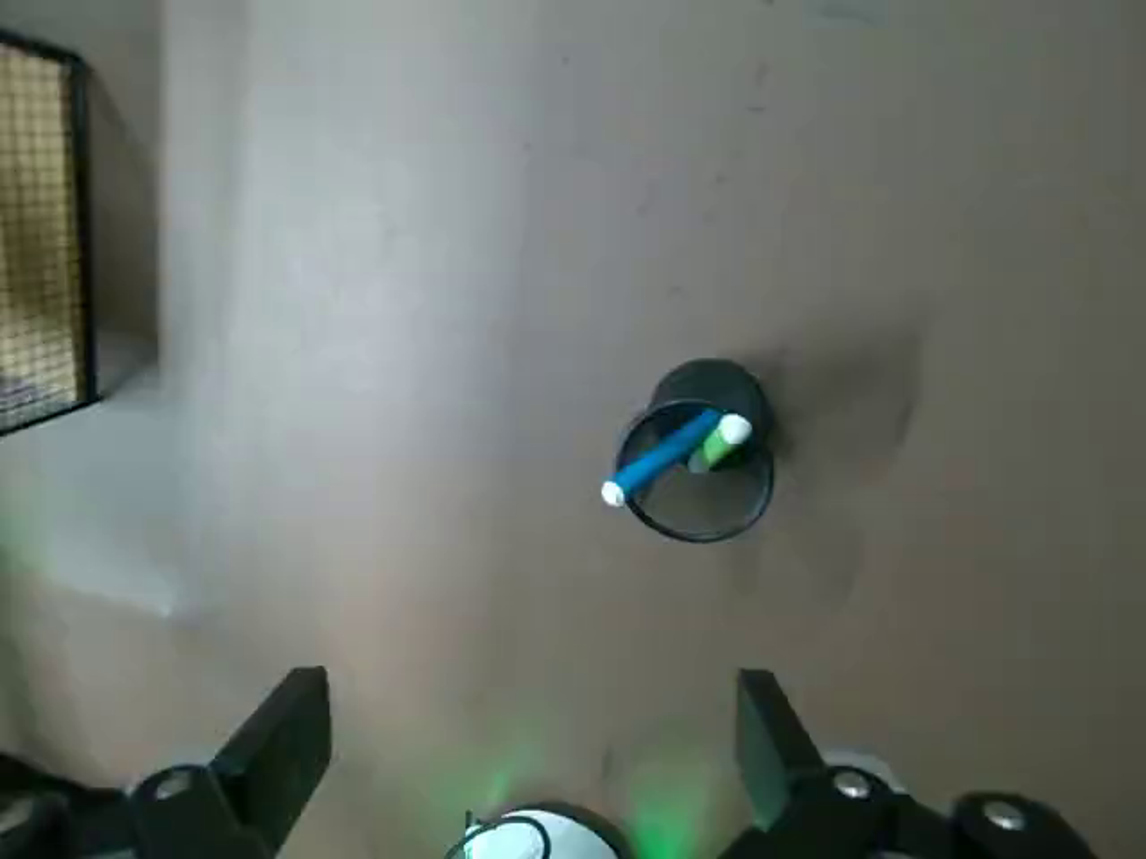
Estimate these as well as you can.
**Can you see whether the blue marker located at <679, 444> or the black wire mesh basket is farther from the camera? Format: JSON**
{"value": "black wire mesh basket"}

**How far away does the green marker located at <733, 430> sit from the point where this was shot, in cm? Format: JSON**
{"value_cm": 35.7}

